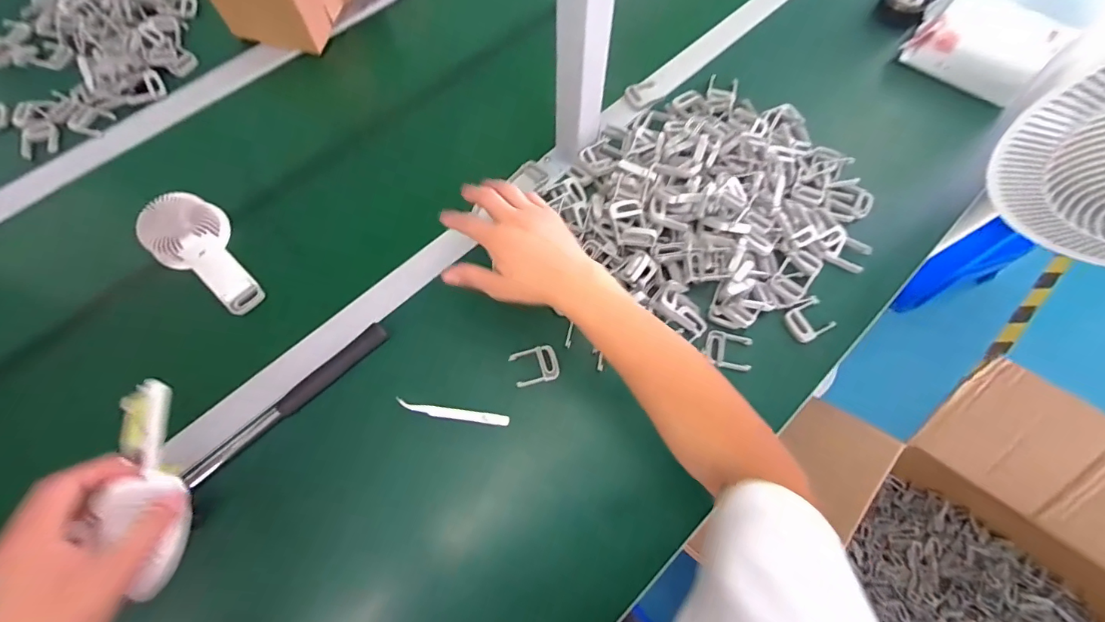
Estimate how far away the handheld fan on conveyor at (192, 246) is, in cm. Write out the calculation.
Opposite edges: (143, 207), (265, 294)
Physical size ≈ 17.8 cm
Size in the image = √((265 − 143)² + (294 − 207)²) = 150 px
Focal length ≈ 470 px
Depth = focal length × physical size / size in the image = 470 × 17.8 / 150 = 55.8 cm
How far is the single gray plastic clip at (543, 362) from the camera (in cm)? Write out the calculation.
Opposite edges: (515, 384), (559, 370)
Physical size ≈ 5.1 cm
Size in the image = √((559 − 515)² + (384 − 370)²) = 46 px
Depth = focal length × physical size / size in the image = 470 × 5.1 / 46 = 52.1 cm
